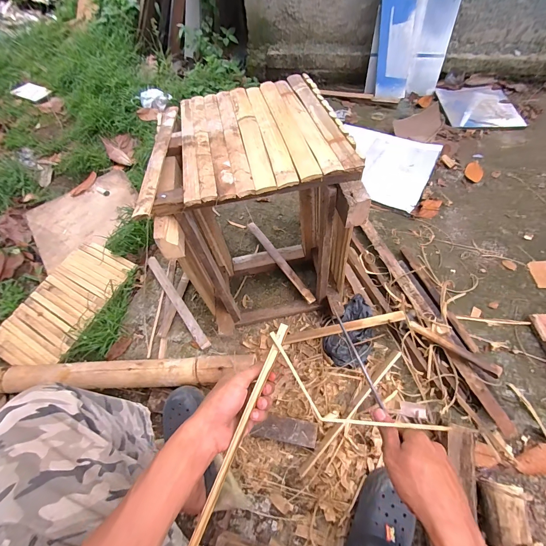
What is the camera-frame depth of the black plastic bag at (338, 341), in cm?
80.8
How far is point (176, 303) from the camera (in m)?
0.923
